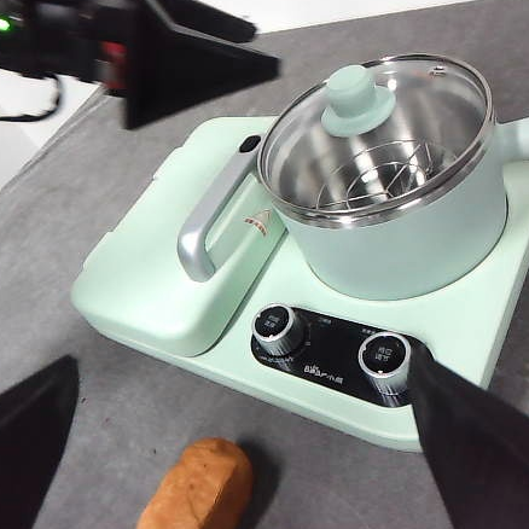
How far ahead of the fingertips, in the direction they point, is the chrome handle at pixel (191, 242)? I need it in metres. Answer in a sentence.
The chrome handle at pixel (191, 242) lies ahead of the gripper tips, along the gripper axis, by 0.28 metres.
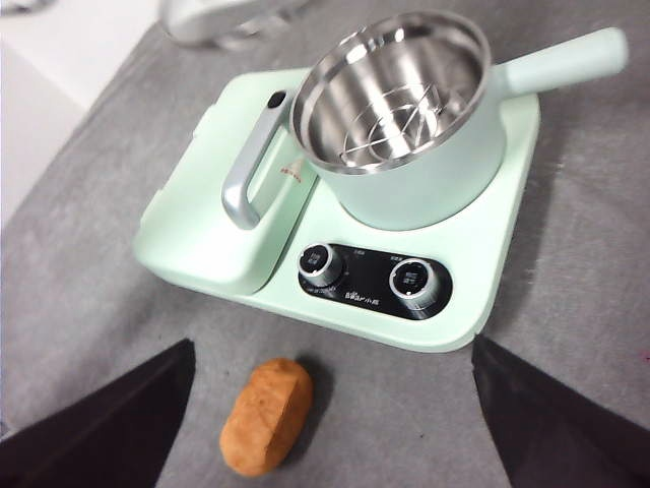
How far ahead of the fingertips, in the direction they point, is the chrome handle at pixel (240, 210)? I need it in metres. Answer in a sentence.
The chrome handle at pixel (240, 210) lies ahead of the gripper tips, along the gripper axis, by 0.27 metres.
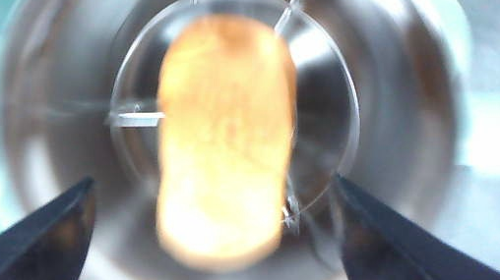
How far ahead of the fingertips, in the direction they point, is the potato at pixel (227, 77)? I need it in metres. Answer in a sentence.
The potato at pixel (227, 77) lies ahead of the gripper tips, along the gripper axis, by 0.04 metres.
